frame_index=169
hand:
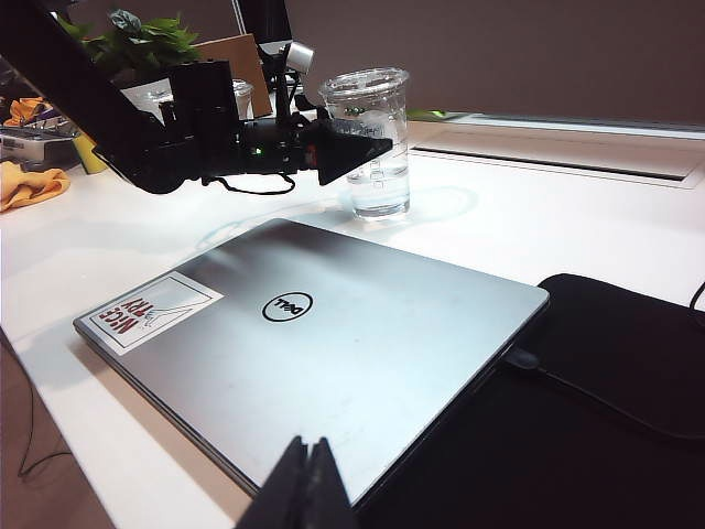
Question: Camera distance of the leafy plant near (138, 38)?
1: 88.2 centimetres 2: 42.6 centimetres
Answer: 1

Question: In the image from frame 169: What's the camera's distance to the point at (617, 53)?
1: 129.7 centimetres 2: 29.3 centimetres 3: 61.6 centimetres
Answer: 3

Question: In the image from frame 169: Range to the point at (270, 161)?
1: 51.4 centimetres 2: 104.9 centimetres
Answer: 1

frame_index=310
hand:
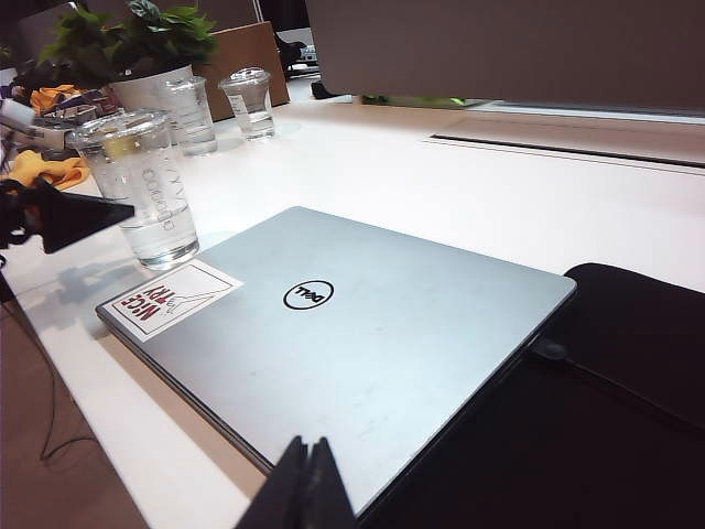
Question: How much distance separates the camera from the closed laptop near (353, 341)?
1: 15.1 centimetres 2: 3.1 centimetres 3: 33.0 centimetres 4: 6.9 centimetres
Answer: 3

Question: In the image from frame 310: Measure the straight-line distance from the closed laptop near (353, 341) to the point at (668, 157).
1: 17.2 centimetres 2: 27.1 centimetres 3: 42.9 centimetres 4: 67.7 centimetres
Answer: 3

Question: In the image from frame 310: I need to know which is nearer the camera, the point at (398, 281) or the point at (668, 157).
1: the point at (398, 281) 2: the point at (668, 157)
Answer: 1

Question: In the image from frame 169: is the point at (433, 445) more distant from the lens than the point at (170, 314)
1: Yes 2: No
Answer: 2

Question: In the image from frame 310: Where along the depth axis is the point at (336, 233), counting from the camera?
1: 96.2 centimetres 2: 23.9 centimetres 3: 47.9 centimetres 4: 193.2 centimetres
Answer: 3

